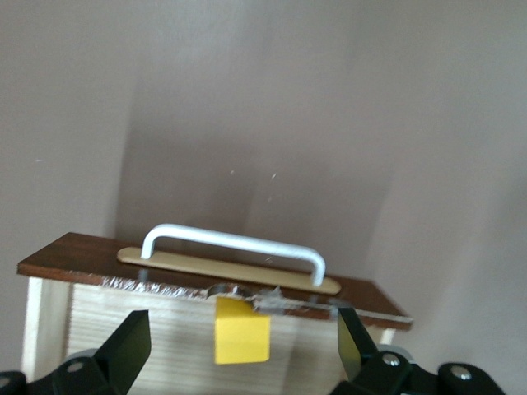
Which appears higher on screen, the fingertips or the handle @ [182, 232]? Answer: The handle @ [182, 232].
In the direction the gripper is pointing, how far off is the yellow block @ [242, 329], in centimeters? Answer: 10.4 centimeters.
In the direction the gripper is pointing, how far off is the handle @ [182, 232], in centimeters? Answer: 11.6 centimeters.
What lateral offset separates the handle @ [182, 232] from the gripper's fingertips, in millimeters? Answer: 60 millimeters left.
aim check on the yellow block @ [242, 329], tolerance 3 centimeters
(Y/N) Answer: N.
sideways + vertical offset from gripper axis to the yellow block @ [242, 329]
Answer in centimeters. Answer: 0.8 centimeters left, 6.6 centimeters down.
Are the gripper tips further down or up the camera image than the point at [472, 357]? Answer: Up.
